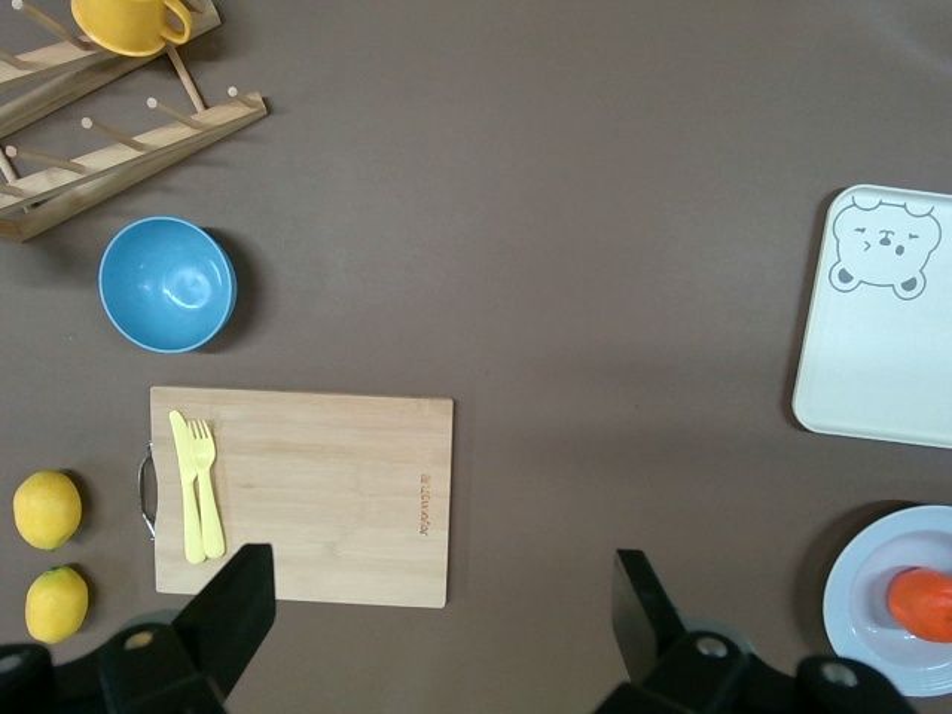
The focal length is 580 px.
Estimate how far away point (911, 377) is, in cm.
62.2
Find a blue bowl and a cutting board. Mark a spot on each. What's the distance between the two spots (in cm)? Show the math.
Blue bowl: at (167, 275), depth ≈ 60.2 cm
Cutting board: at (335, 479), depth ≈ 63.2 cm
Offset across the image ≈ 27.8 cm
Depth offset = 63.2 - 60.2 = 3.0 cm
Distance = √(offset across the image² + depth offset²) = √(27.8² + 3.0²) = 28.0 cm
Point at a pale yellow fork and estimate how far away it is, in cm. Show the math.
Position in the image: (203, 445)
Opposite edges: (200, 419), (216, 557)
Apparent size = √((216 - 200)² + (557 - 419)²) = 139 px
Real size ≈ 15.5 cm
Depth = focal length · real size / apparent size = 580 · 15.5 / 139 = 64.7 cm
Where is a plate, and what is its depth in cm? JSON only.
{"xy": [908, 539], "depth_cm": 64.0}
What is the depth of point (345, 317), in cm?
62.4
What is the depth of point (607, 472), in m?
0.64
